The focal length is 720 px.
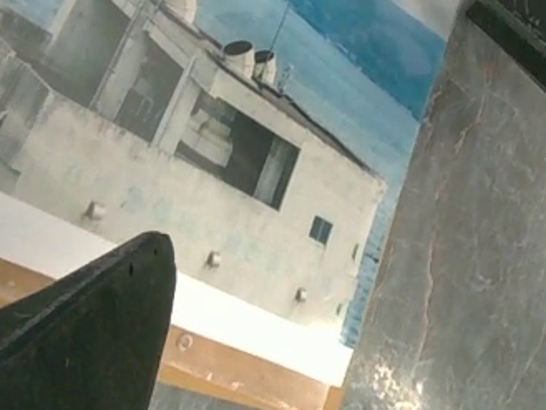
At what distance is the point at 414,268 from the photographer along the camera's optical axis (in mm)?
299

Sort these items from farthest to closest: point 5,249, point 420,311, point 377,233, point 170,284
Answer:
1. point 420,311
2. point 377,233
3. point 5,249
4. point 170,284

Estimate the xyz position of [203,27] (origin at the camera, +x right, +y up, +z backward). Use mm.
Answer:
(-20, 54, -219)

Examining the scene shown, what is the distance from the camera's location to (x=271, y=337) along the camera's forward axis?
24.2 centimetres

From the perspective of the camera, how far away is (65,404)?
106mm

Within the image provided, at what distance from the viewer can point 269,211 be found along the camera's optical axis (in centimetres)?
24.1

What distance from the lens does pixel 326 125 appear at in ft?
0.839

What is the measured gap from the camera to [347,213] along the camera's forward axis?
266 mm

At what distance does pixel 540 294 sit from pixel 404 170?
0.138 meters

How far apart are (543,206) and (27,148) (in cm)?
27.6

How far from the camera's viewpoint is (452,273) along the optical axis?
316mm

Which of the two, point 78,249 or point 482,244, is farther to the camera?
point 482,244

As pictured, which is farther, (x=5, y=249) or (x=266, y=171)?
(x=266, y=171)

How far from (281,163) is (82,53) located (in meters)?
0.076

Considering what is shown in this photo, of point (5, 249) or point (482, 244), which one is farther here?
point (482, 244)

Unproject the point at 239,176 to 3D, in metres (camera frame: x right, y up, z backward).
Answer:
(-0.009, 0.009, -0.231)

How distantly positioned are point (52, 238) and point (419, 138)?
161 mm

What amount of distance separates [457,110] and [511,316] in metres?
0.113

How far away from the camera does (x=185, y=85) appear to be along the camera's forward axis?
8.49 inches

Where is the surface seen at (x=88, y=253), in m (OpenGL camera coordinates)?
(-0.047, -0.012, -0.199)

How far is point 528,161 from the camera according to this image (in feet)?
1.177

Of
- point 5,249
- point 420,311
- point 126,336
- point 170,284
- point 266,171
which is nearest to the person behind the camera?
point 126,336

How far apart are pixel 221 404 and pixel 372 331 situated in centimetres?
7.3
